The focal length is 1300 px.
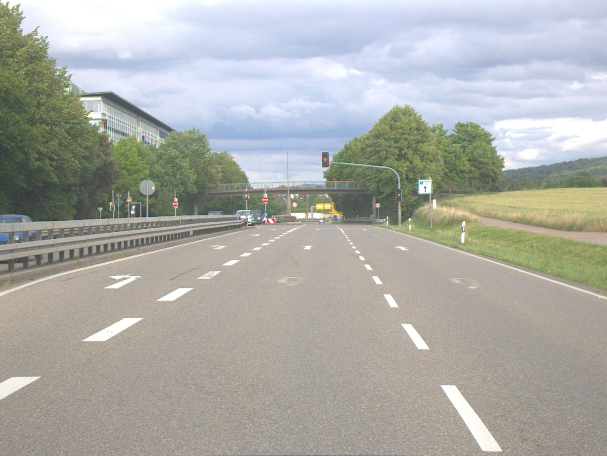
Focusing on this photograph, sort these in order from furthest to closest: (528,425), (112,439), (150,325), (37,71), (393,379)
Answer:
(37,71), (150,325), (393,379), (528,425), (112,439)

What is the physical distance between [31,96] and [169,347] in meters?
63.2

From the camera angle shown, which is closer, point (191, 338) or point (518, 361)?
point (518, 361)

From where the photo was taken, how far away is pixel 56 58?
7817cm

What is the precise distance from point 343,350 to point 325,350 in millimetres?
191

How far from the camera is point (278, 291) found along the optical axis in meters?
23.4

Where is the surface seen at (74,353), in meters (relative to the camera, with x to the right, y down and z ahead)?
(-2.39, 1.30, 13.61)

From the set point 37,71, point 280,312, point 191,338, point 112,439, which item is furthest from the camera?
point 37,71

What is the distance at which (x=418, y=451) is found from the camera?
8.12 meters

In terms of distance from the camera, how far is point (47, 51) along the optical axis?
78353 mm

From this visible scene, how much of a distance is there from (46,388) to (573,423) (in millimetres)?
4323

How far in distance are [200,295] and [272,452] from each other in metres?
14.6

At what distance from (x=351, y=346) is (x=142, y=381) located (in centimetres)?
347

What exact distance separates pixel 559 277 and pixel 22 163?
1888 inches

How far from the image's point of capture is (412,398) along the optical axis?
411 inches

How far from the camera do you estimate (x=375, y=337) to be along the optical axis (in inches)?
598

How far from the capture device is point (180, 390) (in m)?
10.7

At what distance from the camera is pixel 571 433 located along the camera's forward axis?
351 inches

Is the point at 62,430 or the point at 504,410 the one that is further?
the point at 504,410

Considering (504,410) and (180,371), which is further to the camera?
(180,371)

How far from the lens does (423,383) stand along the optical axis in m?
11.3

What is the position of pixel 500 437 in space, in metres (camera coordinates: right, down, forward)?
(1.31, 1.38, 8.64)

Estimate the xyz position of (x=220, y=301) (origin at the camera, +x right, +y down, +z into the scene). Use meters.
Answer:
(-1.31, 1.15, 20.56)
